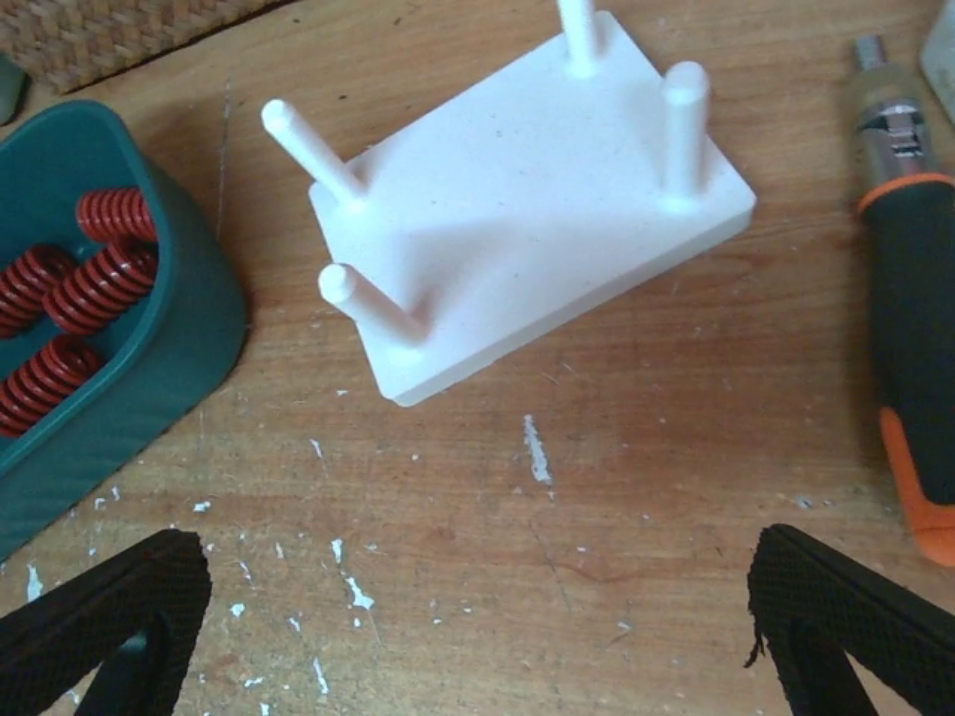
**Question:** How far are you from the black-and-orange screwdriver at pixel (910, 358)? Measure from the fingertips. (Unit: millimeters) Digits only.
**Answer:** 152

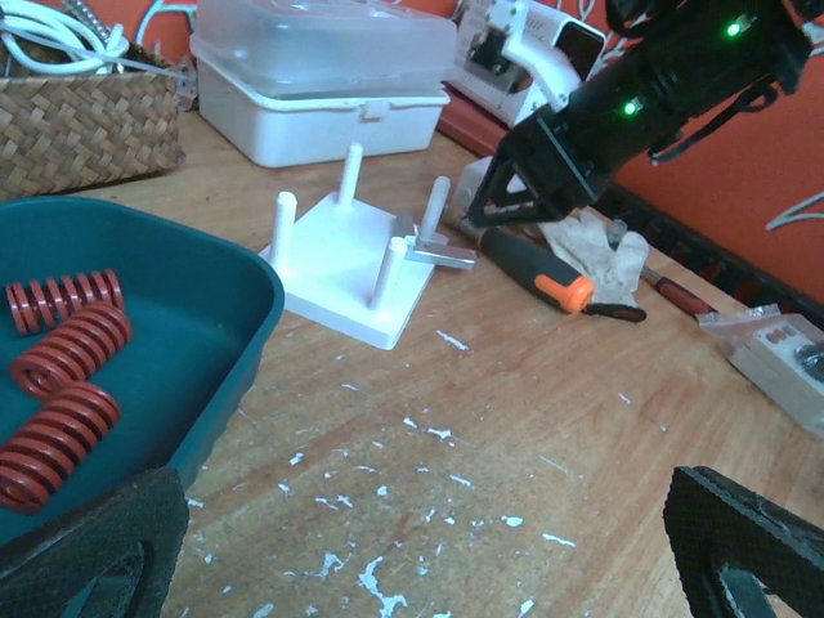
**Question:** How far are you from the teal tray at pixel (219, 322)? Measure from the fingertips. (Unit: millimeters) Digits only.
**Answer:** 253

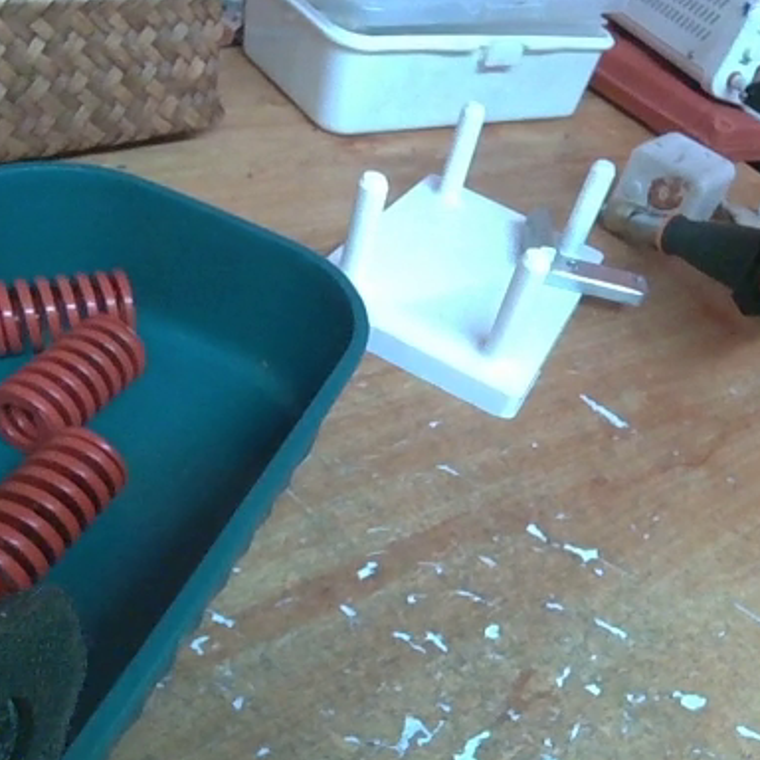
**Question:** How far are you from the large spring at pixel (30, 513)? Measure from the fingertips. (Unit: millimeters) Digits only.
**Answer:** 179

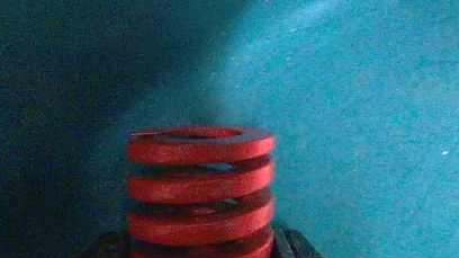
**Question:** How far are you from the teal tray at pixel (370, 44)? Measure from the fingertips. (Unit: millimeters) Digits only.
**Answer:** 56

